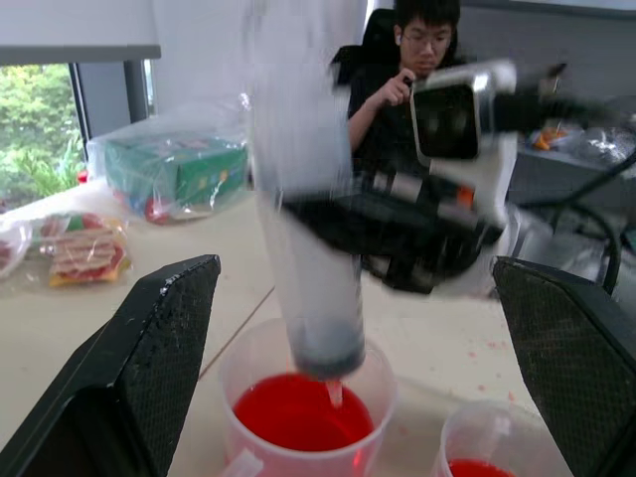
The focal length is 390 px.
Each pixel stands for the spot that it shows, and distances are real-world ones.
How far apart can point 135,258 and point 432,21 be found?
3.335 feet

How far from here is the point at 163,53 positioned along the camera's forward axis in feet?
3.013

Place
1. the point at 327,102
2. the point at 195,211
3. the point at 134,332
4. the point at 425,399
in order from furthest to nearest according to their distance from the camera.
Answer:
the point at 195,211 > the point at 425,399 > the point at 327,102 > the point at 134,332

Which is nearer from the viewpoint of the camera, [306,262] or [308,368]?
[306,262]

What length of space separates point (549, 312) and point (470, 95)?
135 mm

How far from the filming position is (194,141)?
598 millimetres

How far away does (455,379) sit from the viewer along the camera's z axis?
35.1cm

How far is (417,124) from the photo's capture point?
21.0 cm

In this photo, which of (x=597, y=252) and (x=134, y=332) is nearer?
(x=134, y=332)

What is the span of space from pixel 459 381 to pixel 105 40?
883mm

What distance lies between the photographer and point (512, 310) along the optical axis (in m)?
0.091

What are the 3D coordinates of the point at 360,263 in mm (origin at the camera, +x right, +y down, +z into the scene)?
(19, 10, 180)

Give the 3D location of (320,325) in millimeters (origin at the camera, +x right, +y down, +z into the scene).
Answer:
(1, 40, 188)

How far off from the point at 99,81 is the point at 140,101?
0.341 feet

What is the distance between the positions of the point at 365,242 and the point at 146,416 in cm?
11.0

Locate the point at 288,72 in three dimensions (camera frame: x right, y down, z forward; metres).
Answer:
(-0.011, -0.062, 0.141)

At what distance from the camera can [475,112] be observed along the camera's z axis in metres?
0.183

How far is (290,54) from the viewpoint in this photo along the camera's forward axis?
13.9 cm

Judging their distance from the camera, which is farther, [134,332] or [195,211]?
[195,211]

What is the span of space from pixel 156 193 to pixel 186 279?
476 mm

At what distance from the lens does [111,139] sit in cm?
54.2

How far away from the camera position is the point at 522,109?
0.565ft

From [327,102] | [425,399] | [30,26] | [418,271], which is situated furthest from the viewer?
[30,26]
